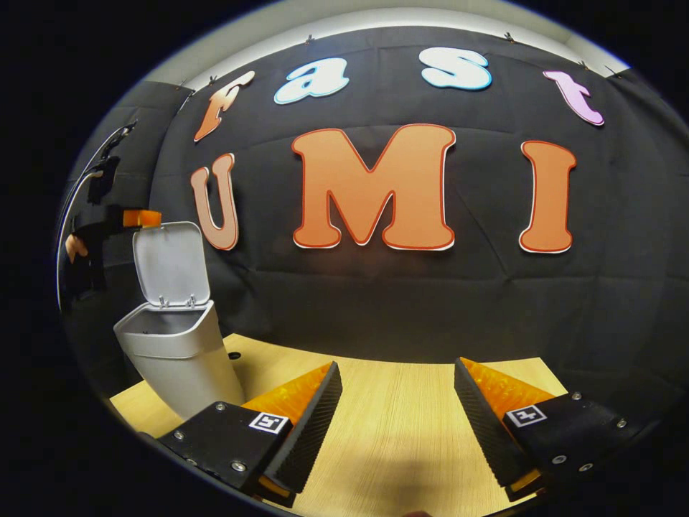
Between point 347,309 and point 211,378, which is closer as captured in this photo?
point 211,378

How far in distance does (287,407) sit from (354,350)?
547mm

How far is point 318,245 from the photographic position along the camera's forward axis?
0.512m

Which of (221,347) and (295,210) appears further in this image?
(295,210)

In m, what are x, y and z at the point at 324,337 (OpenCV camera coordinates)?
(-0.062, 0.247, 0.609)

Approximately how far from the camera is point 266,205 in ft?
1.766

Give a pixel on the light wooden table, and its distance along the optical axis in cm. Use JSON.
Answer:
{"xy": [395, 431], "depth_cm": 32.1}

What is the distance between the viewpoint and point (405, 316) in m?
0.505

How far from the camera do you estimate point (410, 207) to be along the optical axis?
1.374 feet

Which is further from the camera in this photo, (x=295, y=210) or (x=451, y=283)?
(x=295, y=210)

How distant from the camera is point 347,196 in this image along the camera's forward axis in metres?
0.454

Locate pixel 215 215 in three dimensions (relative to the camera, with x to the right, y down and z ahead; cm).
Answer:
(-39.3, -14.4, 60.2)

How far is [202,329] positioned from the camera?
1.048 ft

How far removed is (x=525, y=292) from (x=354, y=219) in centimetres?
42.5

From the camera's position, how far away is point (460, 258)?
0.421 meters

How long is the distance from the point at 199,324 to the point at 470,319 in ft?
1.823

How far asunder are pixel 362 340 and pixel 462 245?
373 millimetres

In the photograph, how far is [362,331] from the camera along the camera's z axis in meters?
0.559
